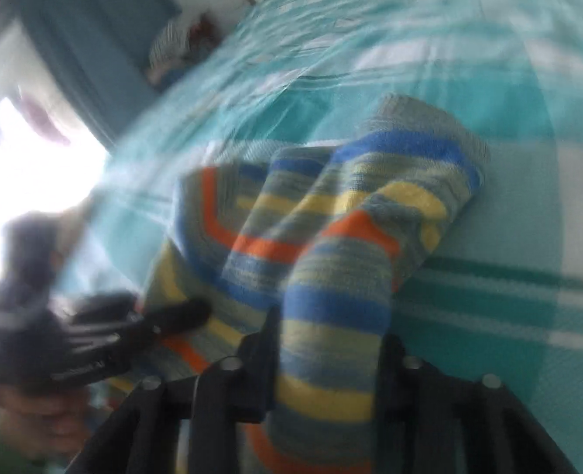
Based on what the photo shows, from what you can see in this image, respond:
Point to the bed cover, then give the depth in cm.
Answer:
[533, 227], 7.3 cm

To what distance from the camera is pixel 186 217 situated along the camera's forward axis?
161 millimetres

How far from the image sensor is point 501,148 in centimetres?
9.9

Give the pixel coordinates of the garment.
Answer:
(358,214)

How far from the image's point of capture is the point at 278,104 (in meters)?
0.244

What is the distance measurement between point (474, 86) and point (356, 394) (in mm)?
191

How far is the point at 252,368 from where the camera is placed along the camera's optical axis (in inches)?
3.00

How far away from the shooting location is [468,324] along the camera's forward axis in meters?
0.080

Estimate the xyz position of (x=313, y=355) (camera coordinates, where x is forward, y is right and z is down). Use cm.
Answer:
(7.4, 0.6, 3.5)

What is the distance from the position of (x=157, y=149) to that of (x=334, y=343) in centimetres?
48.5

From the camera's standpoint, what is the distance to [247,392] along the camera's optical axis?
0.222ft

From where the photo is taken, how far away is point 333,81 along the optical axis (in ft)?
0.734

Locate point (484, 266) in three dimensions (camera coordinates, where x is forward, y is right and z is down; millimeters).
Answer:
(84, 74, 11)

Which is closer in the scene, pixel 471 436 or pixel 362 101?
pixel 471 436

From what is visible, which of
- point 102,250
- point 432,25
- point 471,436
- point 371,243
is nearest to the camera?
point 471,436

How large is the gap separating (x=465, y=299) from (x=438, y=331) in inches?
0.64

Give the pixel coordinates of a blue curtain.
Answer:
[97,31]

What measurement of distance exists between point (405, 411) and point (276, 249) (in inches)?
3.48

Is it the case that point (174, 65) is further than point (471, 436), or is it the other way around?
point (174, 65)

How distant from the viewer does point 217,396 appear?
0.062 metres
